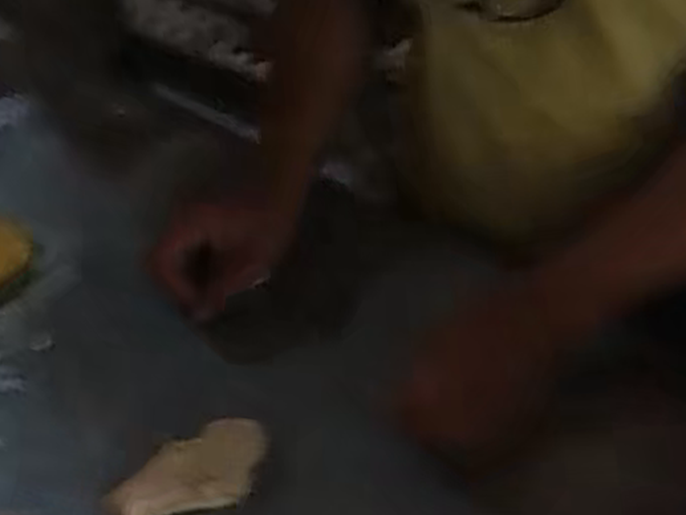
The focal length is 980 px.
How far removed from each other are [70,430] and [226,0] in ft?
6.735

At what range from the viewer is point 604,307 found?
0.793 m

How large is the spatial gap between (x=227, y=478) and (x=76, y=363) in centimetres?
16.5

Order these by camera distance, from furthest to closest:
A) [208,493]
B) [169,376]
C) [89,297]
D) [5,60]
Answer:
[5,60] → [89,297] → [169,376] → [208,493]

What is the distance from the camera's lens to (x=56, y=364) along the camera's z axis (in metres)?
0.729

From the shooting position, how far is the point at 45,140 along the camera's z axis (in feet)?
3.434

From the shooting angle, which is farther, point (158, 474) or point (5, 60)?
point (5, 60)

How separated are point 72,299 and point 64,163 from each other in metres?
0.242

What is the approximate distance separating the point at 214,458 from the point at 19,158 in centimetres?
53.0

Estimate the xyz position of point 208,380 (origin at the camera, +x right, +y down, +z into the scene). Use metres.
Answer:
(-0.095, 0.088, 0.695)

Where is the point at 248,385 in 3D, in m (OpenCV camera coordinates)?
(-0.067, 0.091, 0.689)

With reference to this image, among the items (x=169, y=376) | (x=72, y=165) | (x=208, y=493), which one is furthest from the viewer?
(x=72, y=165)

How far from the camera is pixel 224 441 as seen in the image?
646 mm

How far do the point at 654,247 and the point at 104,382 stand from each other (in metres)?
0.425

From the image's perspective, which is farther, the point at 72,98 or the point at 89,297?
the point at 72,98

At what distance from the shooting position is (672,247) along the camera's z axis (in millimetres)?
746

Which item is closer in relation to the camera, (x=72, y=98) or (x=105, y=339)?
(x=105, y=339)

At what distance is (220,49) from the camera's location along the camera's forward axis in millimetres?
2687

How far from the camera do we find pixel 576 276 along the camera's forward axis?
791mm

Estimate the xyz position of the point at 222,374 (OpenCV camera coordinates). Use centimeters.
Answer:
(-8.7, 8.5, 70.5)

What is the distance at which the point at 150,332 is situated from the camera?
75.0 centimetres

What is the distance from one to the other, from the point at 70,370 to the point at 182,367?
84 mm

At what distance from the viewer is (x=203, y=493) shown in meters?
0.632
